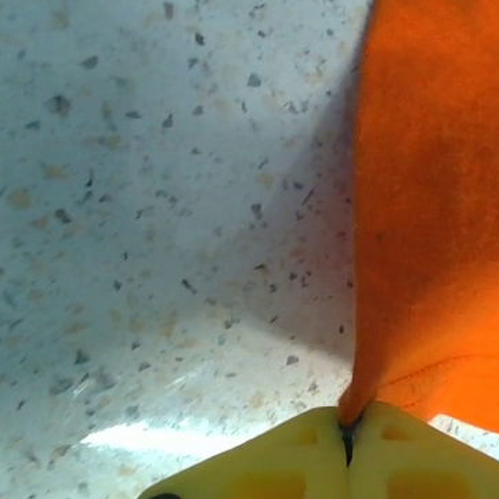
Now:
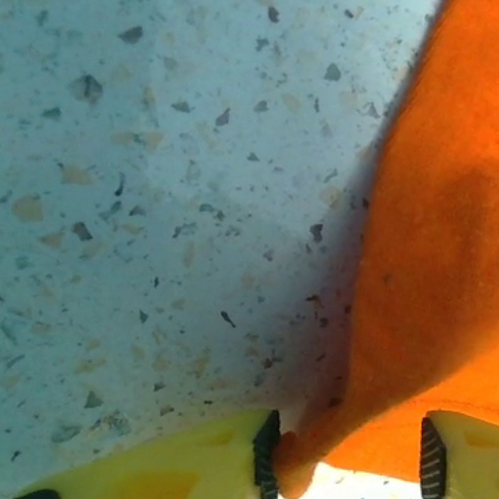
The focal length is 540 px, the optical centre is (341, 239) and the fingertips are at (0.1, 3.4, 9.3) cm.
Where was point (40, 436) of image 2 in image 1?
[40, 388]
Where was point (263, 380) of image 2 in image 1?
[225, 340]
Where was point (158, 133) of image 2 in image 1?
[116, 136]
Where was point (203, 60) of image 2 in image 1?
[147, 78]
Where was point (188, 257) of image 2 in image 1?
[150, 235]
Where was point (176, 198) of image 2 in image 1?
[135, 187]
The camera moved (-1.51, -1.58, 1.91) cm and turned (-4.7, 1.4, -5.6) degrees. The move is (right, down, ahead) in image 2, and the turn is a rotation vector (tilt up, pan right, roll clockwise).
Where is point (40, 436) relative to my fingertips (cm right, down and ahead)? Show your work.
In image 1: (40, 388)
Lens distortion: small
With the camera's turn undone = (40, 388) rotated by (4.7, -1.4, 5.6) degrees = (17, 313)
Parallax in y = 313 - 436 = -123 px
Pixels from centre = 313 - 239 = 74 px
Depth = (focal length · move down - pixels from centre · move ahead) / parallax = (540 · (-1.58) - 74 · 1.91) / (-123) = (-853.2 - 141.34) / (-123) = -994.54 / (-123) = 8.1 cm
Right of the camera = (x - centre x) · depth / focal length = (40 - 341) · 8.1 / 540 = -4.5 cm
Down from the camera = (y - centre y) · depth / focal length = (436 - 239) · 8.1 / 540 = 3.0 cm
Offset = (right, down, depth) - fingertips = (-4.5, 3.0, 8.1) - (0.1, 3.4, 9.3) = (-4.6, -0.4, -1.2) cm
Between the fingers? maybe
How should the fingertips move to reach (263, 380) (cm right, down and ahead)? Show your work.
In image 1: (225, 340)
Lens distortion: small
With the camera's turn undone = (225, 340) rotated by (4.7, -1.4, 5.6) degrees = (205, 283)
Parallax in y = 283 - 380 = -97 px
Pixels from centre = 283 - 239 = 44 px
Depth = (focal length · move down - pixels from centre · move ahead) / parallax = (540 · (-1.58) - 44 · 1.91) / (-97) = (-853.2 - 84.04) / (-97) = -937.24 / (-97) = 9.7 cm
Right of the camera = (x - centre x) · depth / focal length = (263 - 341) · 9.7 / 540 = -1.4 cm
Down from the camera = (y - centre y) · depth / focal length = (380 - 239) · 9.7 / 540 = 2.5 cm
Offset = (right, down, depth) - fingertips = (-1.4, 2.5, 9.7) - (0.1, 3.4, 9.3) = (-1.5, -0.9, 0.4) cm
Between the fingers? maybe
